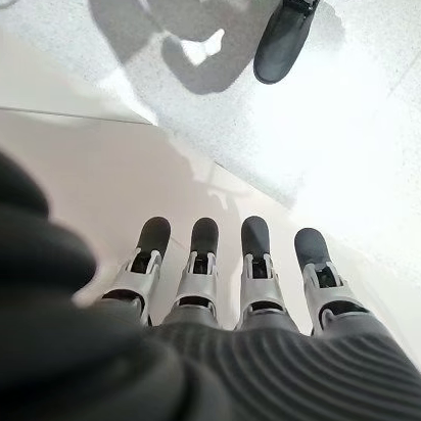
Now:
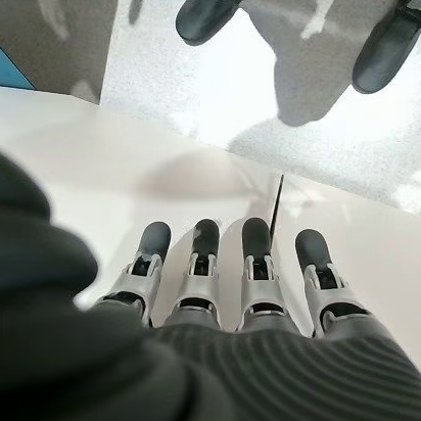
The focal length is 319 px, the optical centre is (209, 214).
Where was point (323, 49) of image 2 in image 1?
[222, 17]
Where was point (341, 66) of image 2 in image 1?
[235, 40]
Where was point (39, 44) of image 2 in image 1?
out of view
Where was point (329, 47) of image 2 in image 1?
[227, 17]
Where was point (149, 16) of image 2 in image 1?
out of view
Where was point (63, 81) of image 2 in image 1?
out of view
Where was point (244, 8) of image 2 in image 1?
out of view
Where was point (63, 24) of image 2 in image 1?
out of view
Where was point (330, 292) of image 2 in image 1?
on the gripper
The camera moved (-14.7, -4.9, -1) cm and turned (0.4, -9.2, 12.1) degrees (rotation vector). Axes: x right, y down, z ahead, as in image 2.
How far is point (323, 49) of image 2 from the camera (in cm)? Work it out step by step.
Match in image 1: (222, 17)
Lens distortion: too large to triangulate
Estimated depth ≈ 53.2 cm
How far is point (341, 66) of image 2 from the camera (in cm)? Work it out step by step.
Match in image 1: (235, 40)
Lens distortion: too large to triangulate
Estimated depth ≈ 53.1 cm
